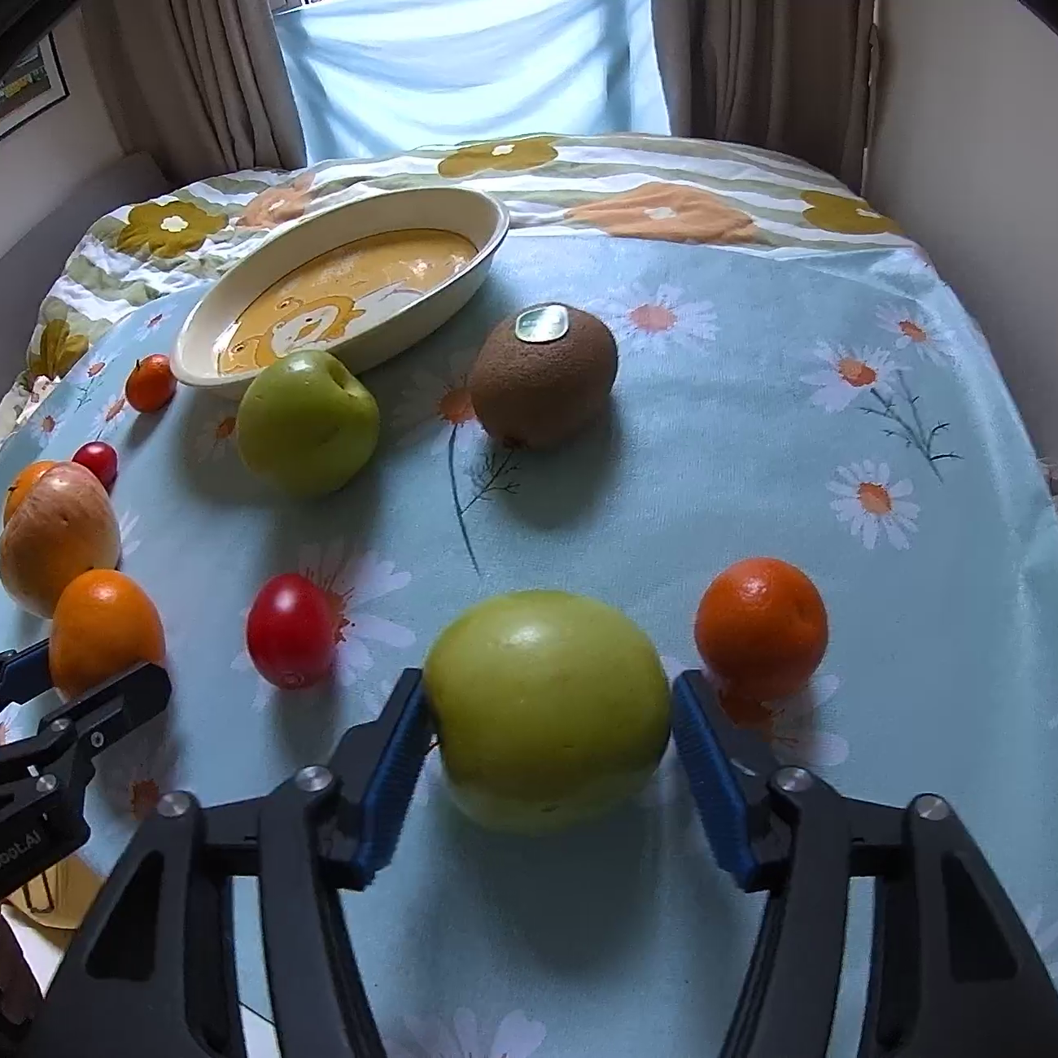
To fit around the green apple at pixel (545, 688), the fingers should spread 2 inches.
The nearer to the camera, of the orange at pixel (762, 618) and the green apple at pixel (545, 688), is the green apple.
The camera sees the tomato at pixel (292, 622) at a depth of 5 inches.
